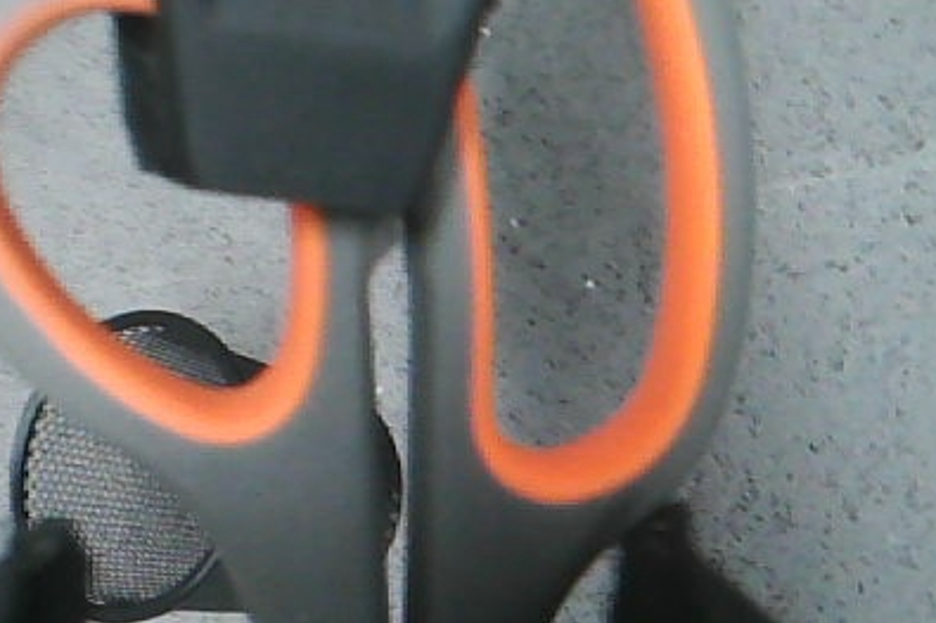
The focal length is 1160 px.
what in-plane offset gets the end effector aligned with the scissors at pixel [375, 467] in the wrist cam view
Right: 0.3 centimeters and up: 1.4 centimeters
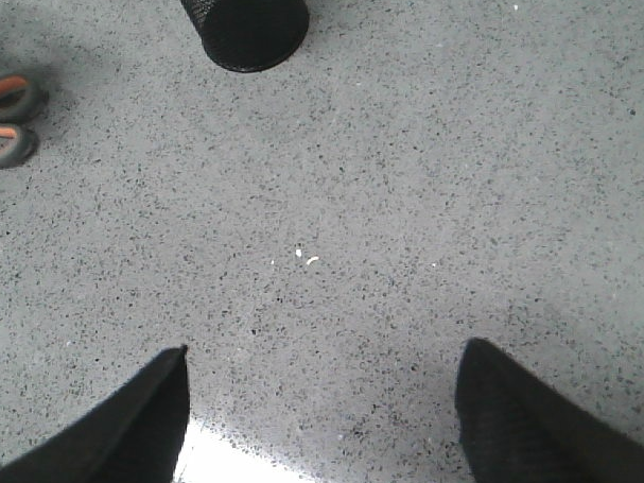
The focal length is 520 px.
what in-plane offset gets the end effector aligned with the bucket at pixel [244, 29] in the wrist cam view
Left: 5.4 centimeters and up: 8.1 centimeters
